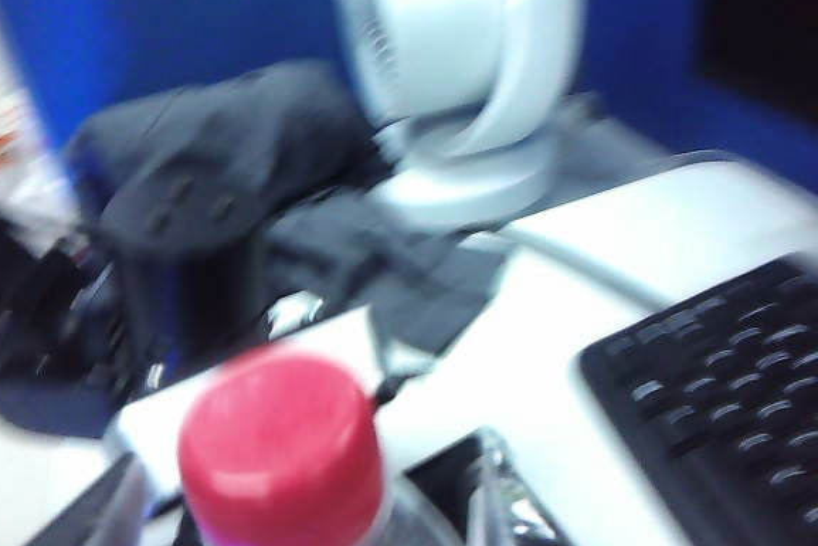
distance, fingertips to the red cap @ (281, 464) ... 0.6 cm.
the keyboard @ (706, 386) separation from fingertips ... 30.1 cm.
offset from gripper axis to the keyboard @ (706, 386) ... Right by 17.6 cm, down by 17.0 cm.
